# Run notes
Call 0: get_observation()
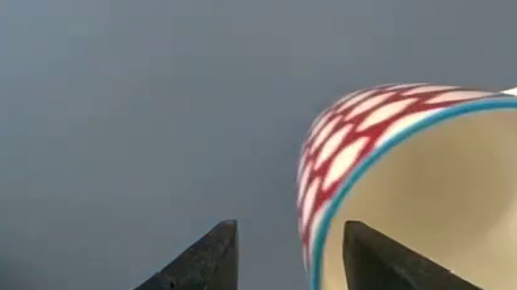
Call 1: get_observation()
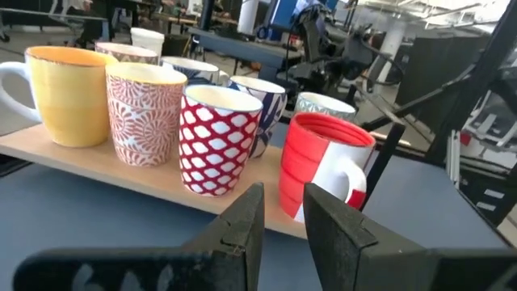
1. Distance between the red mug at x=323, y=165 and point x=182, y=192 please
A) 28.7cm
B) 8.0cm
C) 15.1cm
C
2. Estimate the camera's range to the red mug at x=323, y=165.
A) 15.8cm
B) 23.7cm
B
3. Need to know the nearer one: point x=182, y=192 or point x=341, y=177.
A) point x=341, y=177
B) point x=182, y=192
A
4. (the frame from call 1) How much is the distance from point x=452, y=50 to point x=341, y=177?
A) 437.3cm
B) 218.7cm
A
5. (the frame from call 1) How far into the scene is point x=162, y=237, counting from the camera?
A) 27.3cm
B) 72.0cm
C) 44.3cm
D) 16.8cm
A
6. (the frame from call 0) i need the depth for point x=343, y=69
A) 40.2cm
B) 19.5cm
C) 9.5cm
B
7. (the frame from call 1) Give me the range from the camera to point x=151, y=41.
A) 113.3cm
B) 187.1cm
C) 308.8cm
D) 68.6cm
C
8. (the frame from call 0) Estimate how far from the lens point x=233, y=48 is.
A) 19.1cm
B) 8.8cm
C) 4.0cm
A
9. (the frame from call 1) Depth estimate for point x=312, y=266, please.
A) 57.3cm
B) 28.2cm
B
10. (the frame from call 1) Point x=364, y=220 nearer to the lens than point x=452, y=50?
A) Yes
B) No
A
